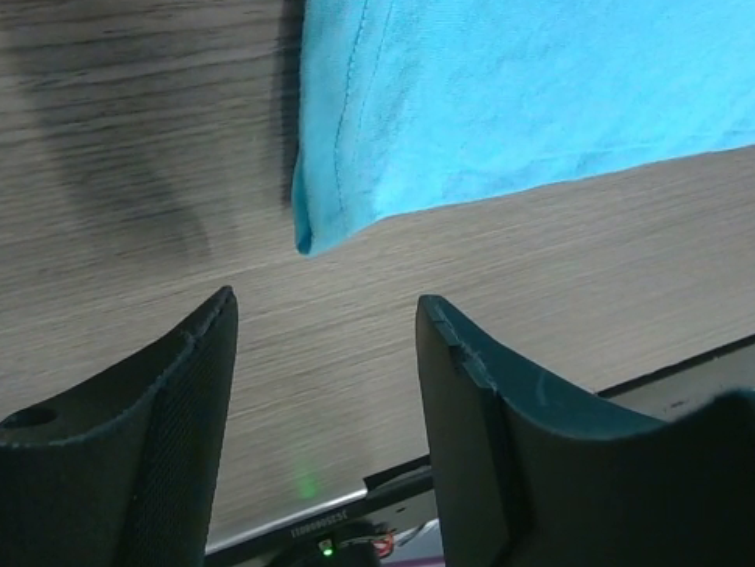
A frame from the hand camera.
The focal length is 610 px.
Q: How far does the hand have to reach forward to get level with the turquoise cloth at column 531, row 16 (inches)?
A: 1.6 inches forward.
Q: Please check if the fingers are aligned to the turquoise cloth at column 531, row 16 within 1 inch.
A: no
